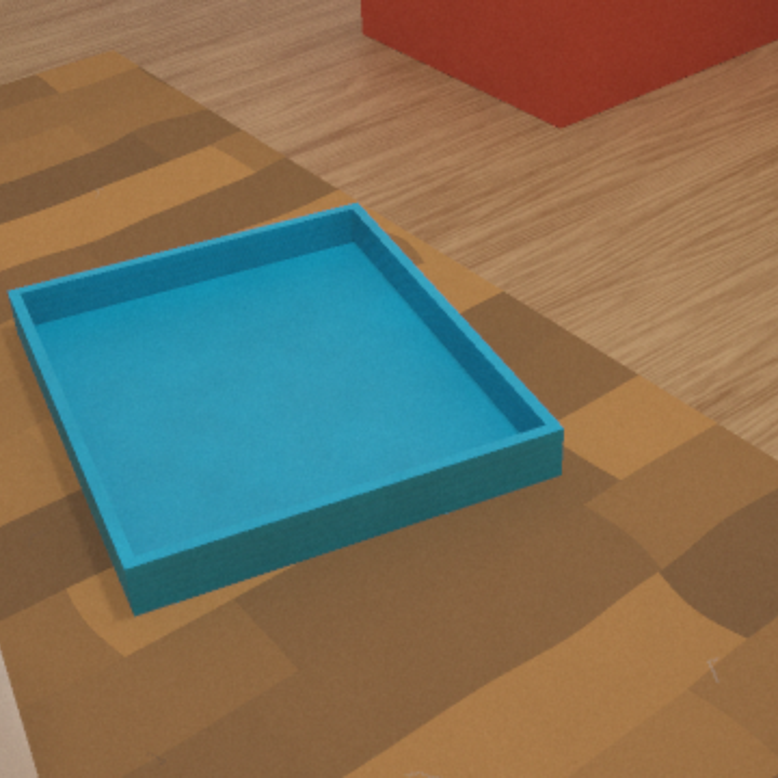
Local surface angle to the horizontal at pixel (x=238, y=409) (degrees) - 0 degrees
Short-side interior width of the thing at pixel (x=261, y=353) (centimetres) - 12 cm
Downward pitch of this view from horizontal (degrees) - 37 degrees
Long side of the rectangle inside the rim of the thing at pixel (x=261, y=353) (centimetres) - 14 cm
